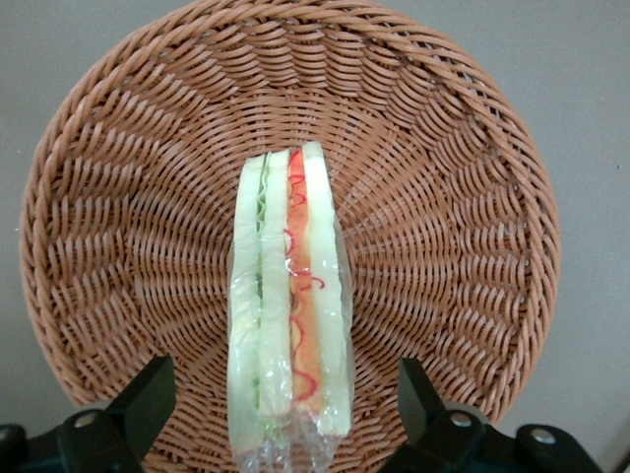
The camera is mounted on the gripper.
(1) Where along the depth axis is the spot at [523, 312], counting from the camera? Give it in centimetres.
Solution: Approx. 20.8 cm
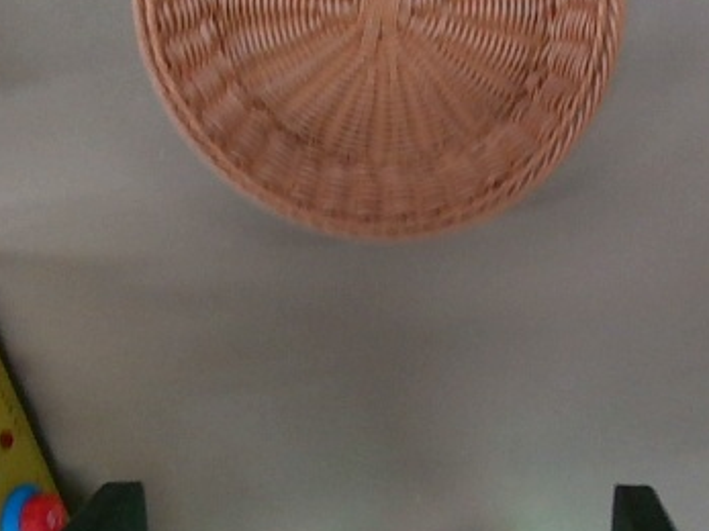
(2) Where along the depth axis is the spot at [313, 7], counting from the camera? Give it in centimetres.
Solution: Approx. 51.2 cm
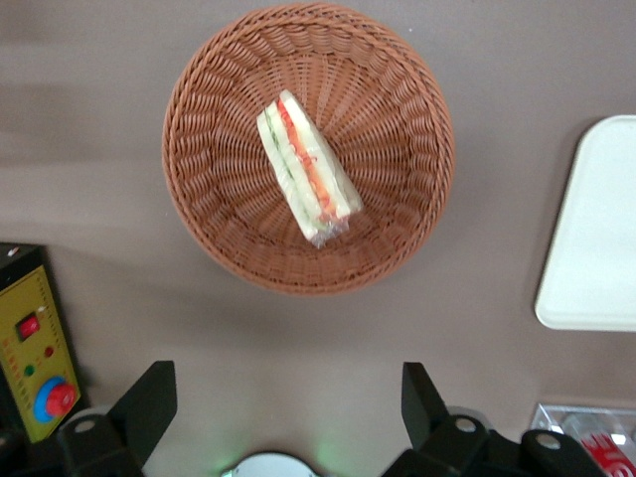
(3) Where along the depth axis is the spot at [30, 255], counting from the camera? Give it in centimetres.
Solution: Approx. 47.8 cm
